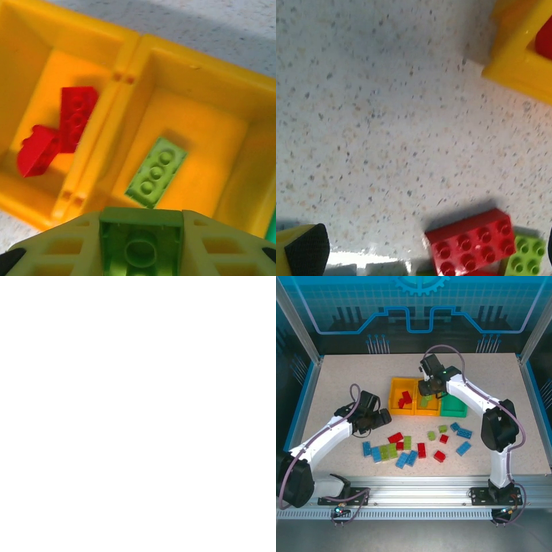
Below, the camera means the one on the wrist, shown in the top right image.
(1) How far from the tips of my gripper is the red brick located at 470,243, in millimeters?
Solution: 103 mm
